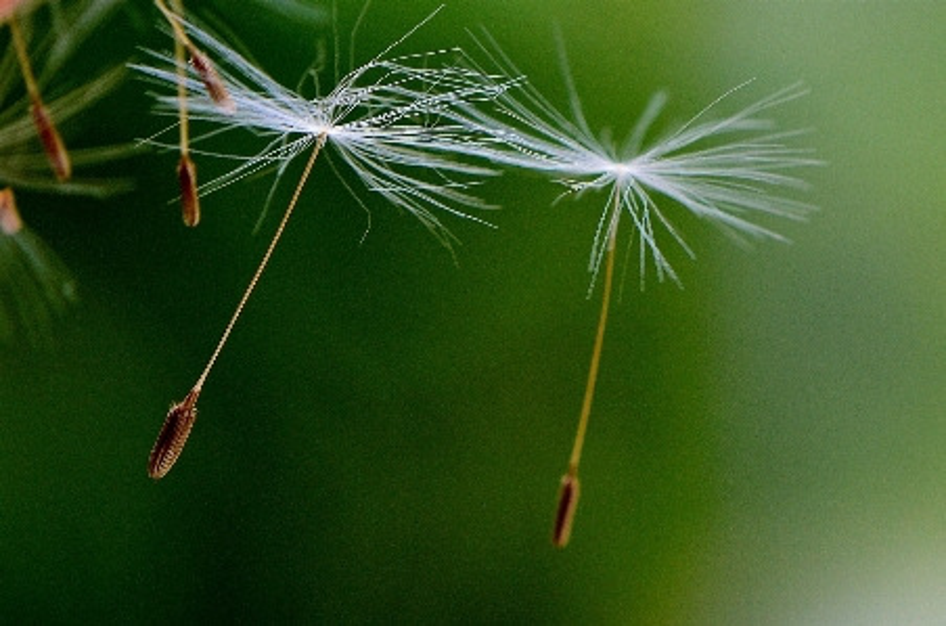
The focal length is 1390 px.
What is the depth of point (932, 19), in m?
0.06
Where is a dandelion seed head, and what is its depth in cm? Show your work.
Position in the image: (354, 122)
Edge pixels: (137, 68), (492, 139)
Span in the image = sqrt((492 - 137)^2 + (139 - 68)^2) = 362 px
True span ≈ 1.4 cm
Distance from the camera = focal length * true span / span in the image = 1390 * 1.4 / 362 = 5.4 cm
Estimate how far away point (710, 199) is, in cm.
5.1
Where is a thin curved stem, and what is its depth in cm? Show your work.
Position in the image: (587, 405)
Edge pixels: (561, 547), (616, 191)
Span in the image = sqrt((616 - 561)^2 + (547 - 191)^2) = 360 px
True span ≈ 1.1 cm
Distance from the camera = focal length * true span / span in the image = 1390 * 1.1 / 360 = 4.2 cm
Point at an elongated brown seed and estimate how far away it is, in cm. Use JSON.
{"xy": [174, 434], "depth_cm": 4.6}
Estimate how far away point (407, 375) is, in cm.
6.9
